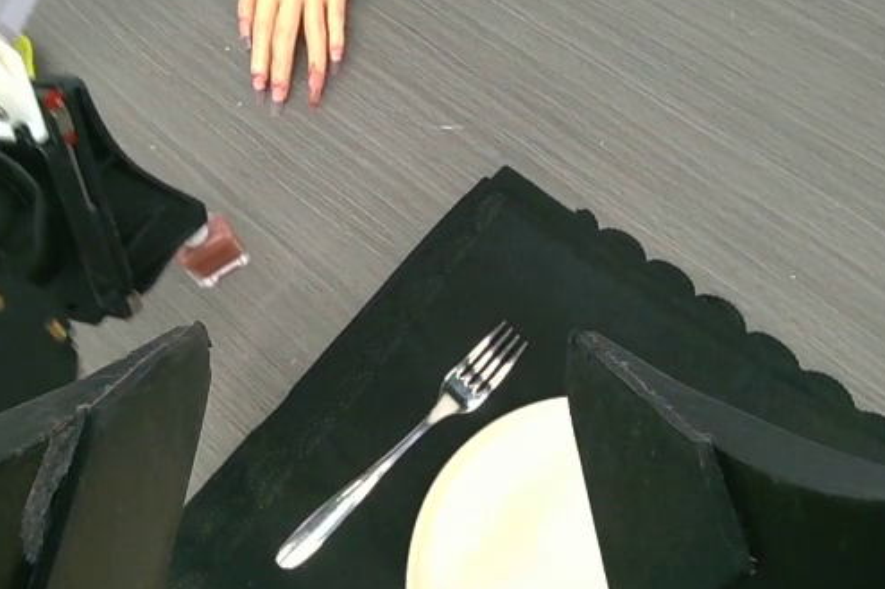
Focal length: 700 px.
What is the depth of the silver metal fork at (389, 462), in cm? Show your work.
Actual size ≈ 19.7 cm
Edge pixels: (284, 568), (517, 335)
Apparent size = sqrt((517 - 284)^2 + (568 - 335)^2) = 330 px
Depth = focal length * actual size / apparent size = 700 * 19.7 / 330 = 41.8 cm
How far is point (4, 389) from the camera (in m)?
0.176
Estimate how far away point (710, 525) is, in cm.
8.2
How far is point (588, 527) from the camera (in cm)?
39.6
